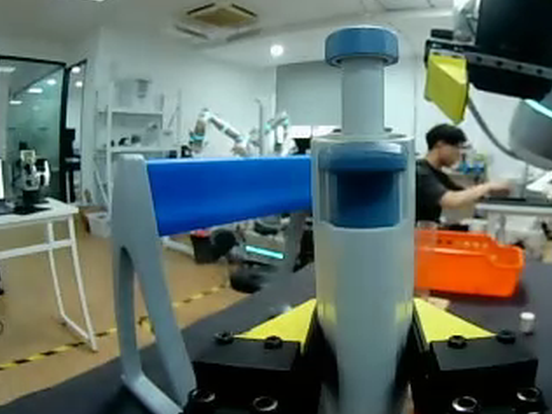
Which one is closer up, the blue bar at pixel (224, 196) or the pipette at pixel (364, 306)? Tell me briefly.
Looks like the pipette.
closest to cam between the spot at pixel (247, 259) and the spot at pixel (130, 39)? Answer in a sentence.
The spot at pixel (247, 259) is the nearer one.
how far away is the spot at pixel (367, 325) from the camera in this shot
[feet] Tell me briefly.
0.3 feet from the camera.
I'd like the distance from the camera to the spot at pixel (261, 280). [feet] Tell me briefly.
6.2 feet.
